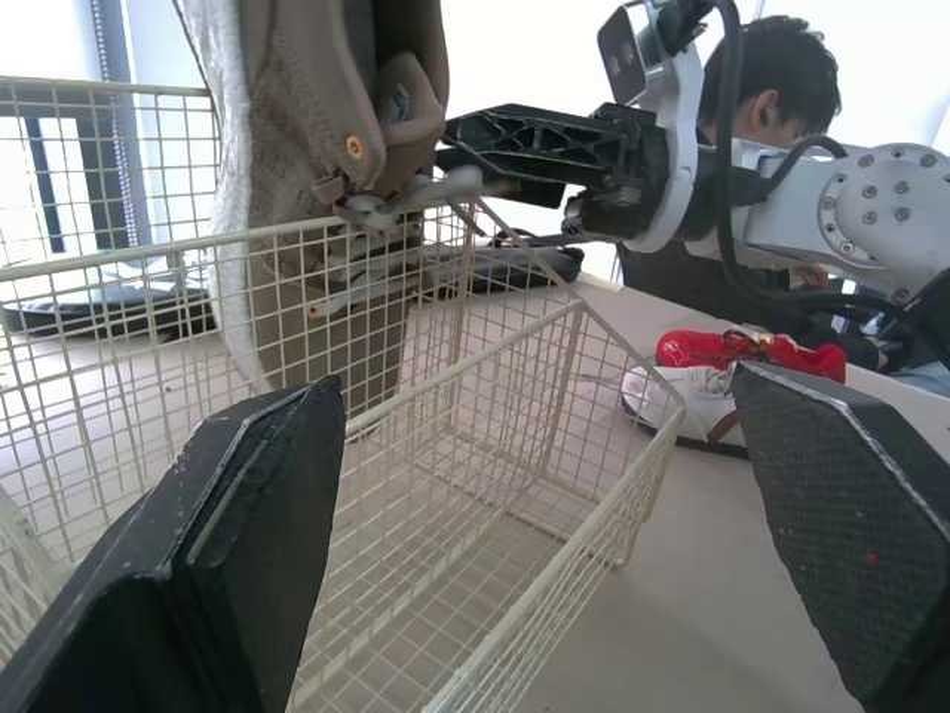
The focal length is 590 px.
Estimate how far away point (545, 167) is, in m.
0.236
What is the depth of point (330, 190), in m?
0.223
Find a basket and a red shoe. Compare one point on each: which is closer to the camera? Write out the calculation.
Basket: pixel (499, 482), depth ≈ 38.0 cm
Red shoe: pixel (680, 348), depth ≈ 53.4 cm
Comparison: 38.0 < 53.4
Answer: basket
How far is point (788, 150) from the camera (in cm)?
26.7
